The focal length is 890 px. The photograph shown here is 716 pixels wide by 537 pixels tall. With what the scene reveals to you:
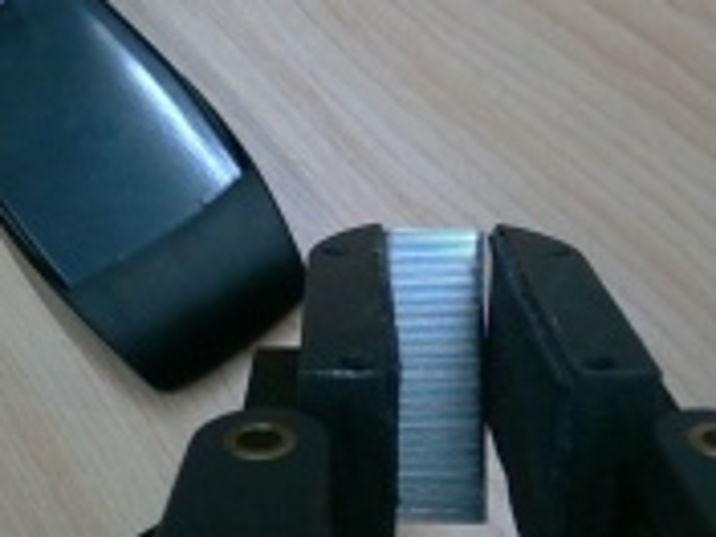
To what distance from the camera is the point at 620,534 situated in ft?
0.26

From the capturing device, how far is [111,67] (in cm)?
19.5

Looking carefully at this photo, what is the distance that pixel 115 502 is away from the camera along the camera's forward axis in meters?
0.17

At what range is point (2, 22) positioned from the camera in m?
0.20

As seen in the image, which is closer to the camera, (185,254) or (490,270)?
(490,270)

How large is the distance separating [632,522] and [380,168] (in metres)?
0.14

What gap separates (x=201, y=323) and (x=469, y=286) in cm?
8.3

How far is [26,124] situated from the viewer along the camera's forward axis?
19.0 centimetres

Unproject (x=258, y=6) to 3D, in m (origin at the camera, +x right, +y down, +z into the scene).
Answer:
(-0.025, -0.066, 0.221)

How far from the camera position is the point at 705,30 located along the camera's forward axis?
21.6 cm

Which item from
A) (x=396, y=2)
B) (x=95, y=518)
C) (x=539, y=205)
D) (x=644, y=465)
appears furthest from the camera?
(x=396, y=2)

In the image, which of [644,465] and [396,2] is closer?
[644,465]

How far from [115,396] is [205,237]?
0.124ft

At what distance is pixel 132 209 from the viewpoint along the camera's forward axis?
0.18 m

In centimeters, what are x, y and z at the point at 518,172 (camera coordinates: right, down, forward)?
(3.7, -2.2, 20.2)

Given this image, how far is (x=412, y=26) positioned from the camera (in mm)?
218

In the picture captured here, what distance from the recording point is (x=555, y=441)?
77 mm

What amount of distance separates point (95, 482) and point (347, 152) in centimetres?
9.0

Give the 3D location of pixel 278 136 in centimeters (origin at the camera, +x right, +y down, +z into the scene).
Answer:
(-1.9, -3.1, 20.6)

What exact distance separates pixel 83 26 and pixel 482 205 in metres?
0.10

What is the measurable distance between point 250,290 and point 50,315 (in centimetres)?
4.6

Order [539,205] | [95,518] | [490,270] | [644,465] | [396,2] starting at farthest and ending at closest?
[396,2], [539,205], [95,518], [490,270], [644,465]

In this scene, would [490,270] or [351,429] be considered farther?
[490,270]
